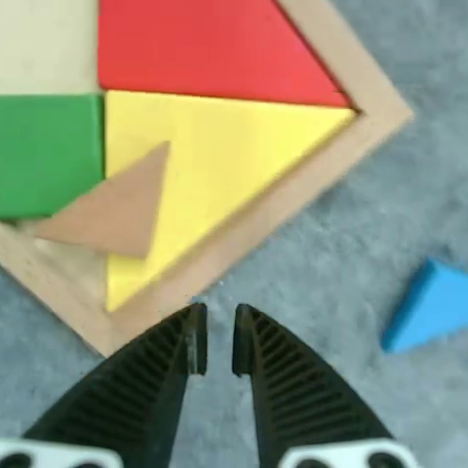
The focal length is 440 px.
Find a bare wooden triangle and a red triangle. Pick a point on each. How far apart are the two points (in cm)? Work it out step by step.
Bare wooden triangle: pixel (112, 209), depth ≈ 12.1 cm
Red triangle: pixel (205, 49), depth ≈ 11.7 cm
Gap in the image plane ≈ 4.9 cm
Depth gap = 12.1 − 11.7 = 0.4 cm
Straight-line distance = √(gap in the image plane² + depth gap²) = √(4.9² + 0.4²) = 4.9 cm
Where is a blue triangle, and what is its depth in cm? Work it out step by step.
Pixel: (453, 303)
Edges: (431, 258), (454, 330)
Apparent size = √((454 − 431)² + (330 − 258)²) = 76 px
Physical size ≈ 2.4 cm
Depth = focal length × physical size / apparent size = 440 × 2.4 / 76 = 13.9 cm
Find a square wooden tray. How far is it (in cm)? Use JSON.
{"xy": [379, 122], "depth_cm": 12.2}
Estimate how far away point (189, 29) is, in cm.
11.6
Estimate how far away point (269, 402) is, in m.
0.089
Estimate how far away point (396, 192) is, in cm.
13.7
